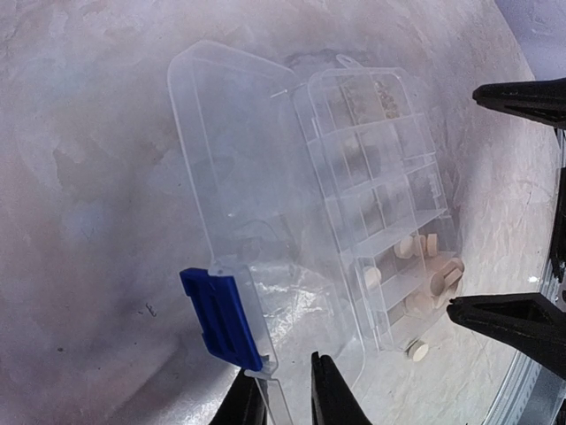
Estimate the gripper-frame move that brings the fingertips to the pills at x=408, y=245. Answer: 64 mm to the right, 3 mm up, 70 mm forward
